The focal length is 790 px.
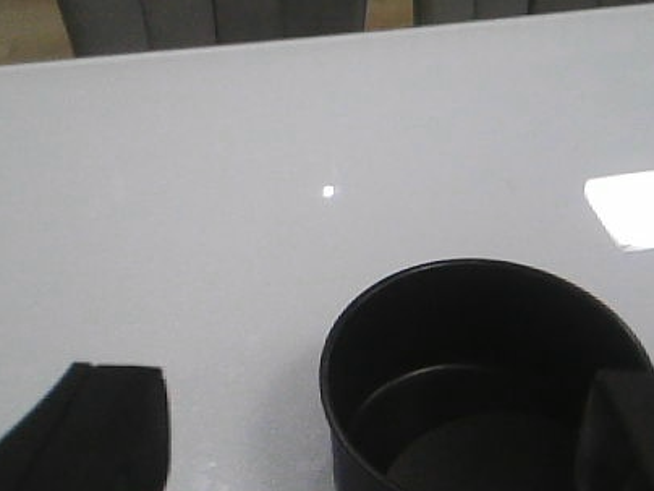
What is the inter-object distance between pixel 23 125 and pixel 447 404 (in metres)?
0.49

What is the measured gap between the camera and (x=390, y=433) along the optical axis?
47.1 cm

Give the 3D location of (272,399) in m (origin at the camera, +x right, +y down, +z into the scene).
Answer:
(-0.034, 0.096, 0.500)

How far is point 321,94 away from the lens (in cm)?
78.6

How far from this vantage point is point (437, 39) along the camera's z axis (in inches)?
34.20

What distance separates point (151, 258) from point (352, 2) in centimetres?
76.8

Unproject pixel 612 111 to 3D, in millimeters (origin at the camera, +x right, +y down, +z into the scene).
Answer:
(275, -129, 751)

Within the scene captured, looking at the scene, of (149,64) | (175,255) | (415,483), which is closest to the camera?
(415,483)

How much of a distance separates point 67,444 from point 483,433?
0.41 metres

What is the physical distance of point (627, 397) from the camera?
98 millimetres

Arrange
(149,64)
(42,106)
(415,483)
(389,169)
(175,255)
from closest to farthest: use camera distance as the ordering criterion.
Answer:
(415,483), (175,255), (389,169), (42,106), (149,64)

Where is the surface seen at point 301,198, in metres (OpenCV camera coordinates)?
(-0.021, -0.039, 0.661)

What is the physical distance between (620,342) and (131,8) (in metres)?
1.05

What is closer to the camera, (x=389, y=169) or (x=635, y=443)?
(x=635, y=443)

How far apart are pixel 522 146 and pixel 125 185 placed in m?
0.35

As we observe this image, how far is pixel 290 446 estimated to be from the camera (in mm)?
472

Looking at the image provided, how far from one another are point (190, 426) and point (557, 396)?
222mm

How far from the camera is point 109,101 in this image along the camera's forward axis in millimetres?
785

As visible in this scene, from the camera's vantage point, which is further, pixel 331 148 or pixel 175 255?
pixel 331 148

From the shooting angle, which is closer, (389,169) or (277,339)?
(277,339)

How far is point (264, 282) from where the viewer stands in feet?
1.91

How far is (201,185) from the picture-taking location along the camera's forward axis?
0.68 metres

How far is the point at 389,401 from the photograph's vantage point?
1.605 feet
